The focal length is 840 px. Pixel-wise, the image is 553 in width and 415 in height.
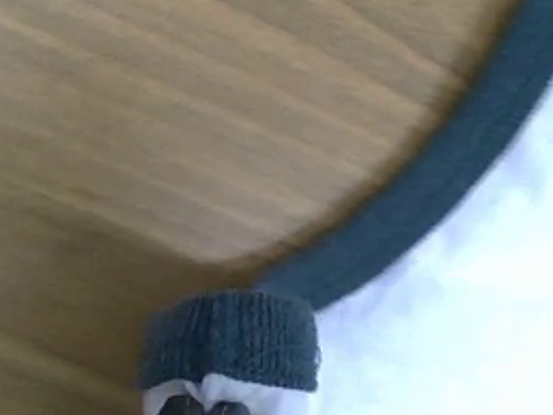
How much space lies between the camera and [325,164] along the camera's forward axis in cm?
20.5

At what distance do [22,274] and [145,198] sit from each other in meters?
0.032

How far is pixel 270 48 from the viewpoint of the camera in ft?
0.654

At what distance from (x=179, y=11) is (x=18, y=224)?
5.9cm

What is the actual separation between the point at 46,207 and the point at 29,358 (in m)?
0.034

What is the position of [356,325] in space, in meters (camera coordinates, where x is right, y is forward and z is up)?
(0.020, 0.208, -0.030)

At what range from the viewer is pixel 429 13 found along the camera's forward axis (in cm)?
21.2

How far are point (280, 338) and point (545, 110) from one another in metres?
0.109

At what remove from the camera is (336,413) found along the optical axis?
0.208 m

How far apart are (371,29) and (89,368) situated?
103mm

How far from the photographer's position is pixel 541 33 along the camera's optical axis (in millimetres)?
219

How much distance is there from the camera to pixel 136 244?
0.191m

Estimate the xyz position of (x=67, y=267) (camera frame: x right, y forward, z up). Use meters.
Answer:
(-0.047, 0.186, -0.014)

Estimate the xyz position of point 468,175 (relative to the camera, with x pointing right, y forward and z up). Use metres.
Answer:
(0.048, 0.215, 0.007)

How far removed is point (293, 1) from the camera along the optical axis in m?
0.201

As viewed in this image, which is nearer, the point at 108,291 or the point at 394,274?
the point at 108,291

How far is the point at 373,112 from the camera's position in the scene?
0.208 m

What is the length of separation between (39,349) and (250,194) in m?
0.060

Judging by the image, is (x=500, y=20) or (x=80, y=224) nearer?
(x=80, y=224)

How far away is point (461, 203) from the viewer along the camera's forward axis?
21.6 cm
